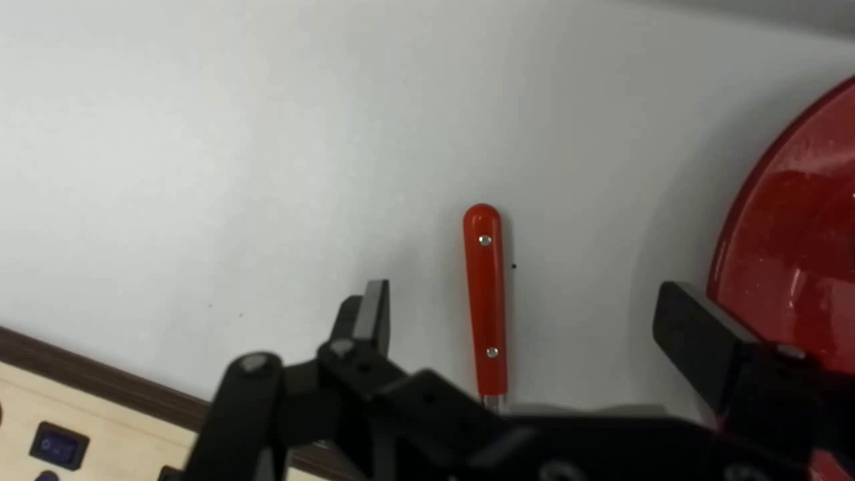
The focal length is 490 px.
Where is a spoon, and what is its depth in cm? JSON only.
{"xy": [487, 301], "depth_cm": 22.0}
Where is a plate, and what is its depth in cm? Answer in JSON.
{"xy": [795, 248], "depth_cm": 21.4}
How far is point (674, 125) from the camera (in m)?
0.232
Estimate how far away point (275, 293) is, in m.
0.235
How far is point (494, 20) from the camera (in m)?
0.232
